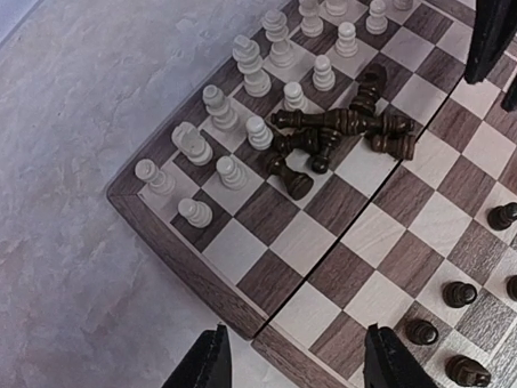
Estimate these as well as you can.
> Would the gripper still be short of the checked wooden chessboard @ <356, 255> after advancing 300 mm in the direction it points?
no
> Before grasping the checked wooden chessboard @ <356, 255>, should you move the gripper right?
yes
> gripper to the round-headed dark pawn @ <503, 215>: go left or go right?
The round-headed dark pawn @ <503, 215>? right.
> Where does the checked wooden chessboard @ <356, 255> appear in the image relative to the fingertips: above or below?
The checked wooden chessboard @ <356, 255> appears above the fingertips in the image.
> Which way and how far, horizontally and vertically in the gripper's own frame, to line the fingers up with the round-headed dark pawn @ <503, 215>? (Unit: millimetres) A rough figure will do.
To center the round-headed dark pawn @ <503, 215> on the tool axis, the gripper moves 121 mm to the right and 40 mm down.
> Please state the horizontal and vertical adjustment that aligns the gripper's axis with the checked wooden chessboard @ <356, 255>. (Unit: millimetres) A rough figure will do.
It's 38 mm to the right and 71 mm down.
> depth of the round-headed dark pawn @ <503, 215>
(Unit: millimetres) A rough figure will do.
Depth: 208 mm.
